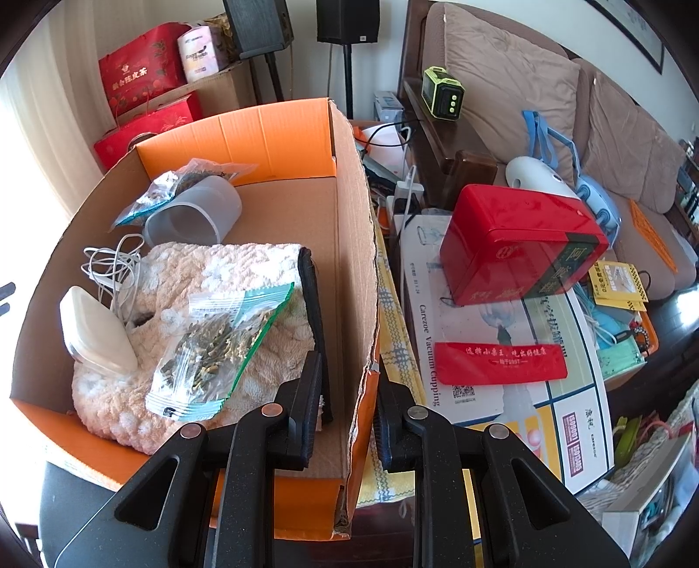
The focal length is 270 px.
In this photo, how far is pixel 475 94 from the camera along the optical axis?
53.0 cm

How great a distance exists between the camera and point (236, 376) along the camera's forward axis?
11.4cm

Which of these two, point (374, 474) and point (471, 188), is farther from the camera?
point (471, 188)

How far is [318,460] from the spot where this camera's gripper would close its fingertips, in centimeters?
6.3

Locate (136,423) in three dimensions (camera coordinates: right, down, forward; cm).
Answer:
(-11.9, 7.7, 10.7)

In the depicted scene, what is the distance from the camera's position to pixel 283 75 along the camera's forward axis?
2.241ft

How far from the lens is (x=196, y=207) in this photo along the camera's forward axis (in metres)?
0.180

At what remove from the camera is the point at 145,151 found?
21.5 cm

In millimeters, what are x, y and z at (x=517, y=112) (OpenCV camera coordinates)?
(512, -520, 531)

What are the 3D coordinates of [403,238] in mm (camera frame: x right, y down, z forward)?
(79, -67, 339)

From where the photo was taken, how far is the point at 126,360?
12.2cm

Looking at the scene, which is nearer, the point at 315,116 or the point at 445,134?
the point at 315,116

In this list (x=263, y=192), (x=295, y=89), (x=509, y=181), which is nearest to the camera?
(x=263, y=192)

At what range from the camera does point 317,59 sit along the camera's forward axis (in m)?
0.678

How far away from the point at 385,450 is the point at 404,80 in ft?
3.284

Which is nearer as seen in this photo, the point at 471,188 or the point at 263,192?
the point at 471,188

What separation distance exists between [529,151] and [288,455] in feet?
2.933

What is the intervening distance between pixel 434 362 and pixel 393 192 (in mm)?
379

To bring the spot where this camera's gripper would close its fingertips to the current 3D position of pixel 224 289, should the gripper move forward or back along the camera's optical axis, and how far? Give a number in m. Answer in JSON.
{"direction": "forward", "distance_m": 0.027}

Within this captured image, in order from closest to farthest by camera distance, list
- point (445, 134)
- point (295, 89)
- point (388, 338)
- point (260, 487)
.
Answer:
point (260, 487)
point (388, 338)
point (445, 134)
point (295, 89)

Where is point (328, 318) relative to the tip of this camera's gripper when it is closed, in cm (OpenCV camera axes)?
(-1.1, -1.7, 5.7)

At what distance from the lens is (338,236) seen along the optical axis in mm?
224

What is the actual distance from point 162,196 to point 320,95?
0.914m

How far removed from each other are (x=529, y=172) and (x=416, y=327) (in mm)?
541

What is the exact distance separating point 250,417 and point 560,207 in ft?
1.094

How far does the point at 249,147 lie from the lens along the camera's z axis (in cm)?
24.0

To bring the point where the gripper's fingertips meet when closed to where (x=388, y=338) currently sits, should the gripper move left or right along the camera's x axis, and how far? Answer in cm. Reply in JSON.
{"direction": "right", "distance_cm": 3.0}
